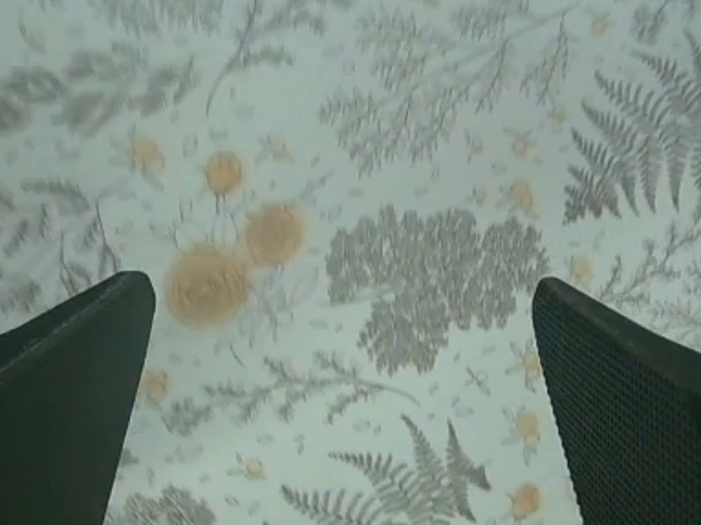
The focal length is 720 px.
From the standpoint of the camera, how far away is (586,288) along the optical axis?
0.420 m

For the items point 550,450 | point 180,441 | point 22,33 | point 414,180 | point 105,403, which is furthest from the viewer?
point 550,450

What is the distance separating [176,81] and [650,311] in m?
0.306

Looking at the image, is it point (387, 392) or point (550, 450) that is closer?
point (387, 392)

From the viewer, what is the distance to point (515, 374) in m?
0.409

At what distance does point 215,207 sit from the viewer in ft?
1.132

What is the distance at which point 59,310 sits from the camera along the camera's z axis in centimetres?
11.6

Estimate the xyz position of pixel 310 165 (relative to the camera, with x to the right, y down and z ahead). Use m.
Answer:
(-0.020, -0.049, 0.358)

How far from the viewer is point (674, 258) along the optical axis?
1.442 feet

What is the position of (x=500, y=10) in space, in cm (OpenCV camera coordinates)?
(8.3, -13.9, 38.5)

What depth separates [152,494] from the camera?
0.350m

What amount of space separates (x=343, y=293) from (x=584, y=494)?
25.2 centimetres

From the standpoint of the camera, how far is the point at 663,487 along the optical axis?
0.298ft

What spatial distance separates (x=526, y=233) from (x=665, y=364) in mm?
313

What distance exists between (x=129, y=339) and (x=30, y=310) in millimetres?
209

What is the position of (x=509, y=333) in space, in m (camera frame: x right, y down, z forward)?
(0.089, 0.039, 0.406)

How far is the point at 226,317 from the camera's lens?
35.2 cm

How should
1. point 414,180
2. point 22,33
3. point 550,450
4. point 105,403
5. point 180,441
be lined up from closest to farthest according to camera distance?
point 105,403
point 22,33
point 180,441
point 414,180
point 550,450

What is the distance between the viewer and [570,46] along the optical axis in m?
0.402

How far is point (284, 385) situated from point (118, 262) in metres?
0.102

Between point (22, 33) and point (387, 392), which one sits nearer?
point (22, 33)

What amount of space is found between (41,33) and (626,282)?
1.130 feet

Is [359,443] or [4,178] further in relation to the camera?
[359,443]
